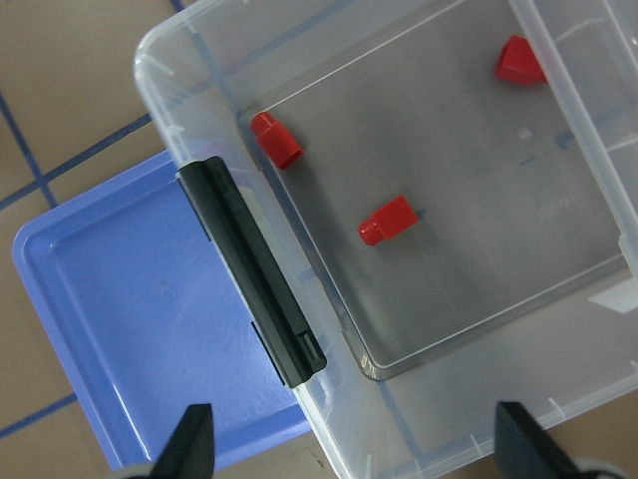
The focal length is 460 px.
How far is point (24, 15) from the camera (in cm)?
52.8
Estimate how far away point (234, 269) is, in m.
0.335
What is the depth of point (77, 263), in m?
0.530
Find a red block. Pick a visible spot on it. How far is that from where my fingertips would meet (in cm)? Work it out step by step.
Where the fingertips would meet: at (357, 407), depth ≈ 16.0 cm
Red block: at (395, 217), depth ≈ 45.8 cm
Forward = object depth − fingertip depth = 45.8 − 16.0 = 29.8 cm
Right of the fingertips ≈ 6.0 cm
Down from the fingertips ≈ -8.0 cm
Distance = √(forward² + right² + down²) = √(29.8² + 6.0² + (-8.0)²) = 31.4 cm
